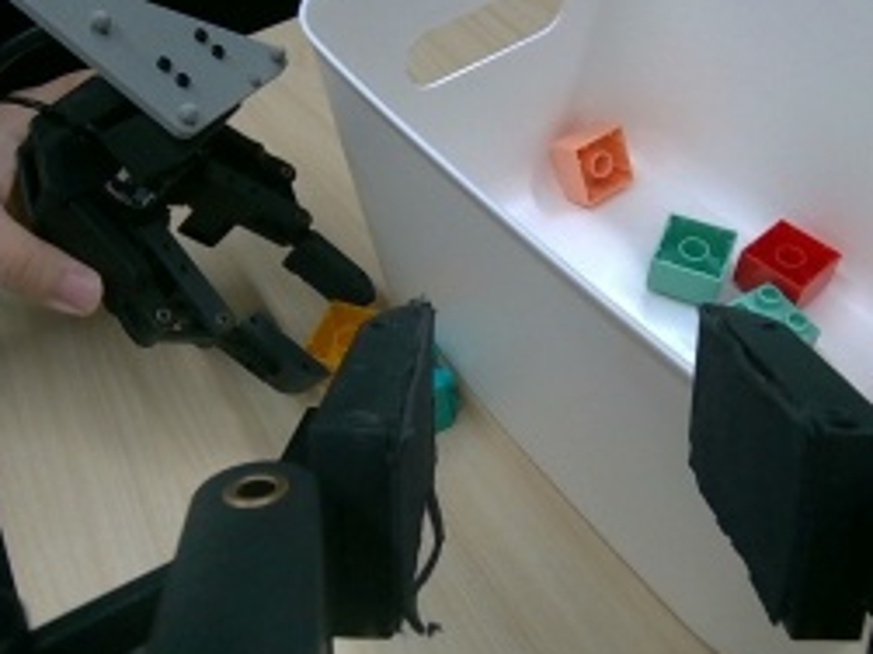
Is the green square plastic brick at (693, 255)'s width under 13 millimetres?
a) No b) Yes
a

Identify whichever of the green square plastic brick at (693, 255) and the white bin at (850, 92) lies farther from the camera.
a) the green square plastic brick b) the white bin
a

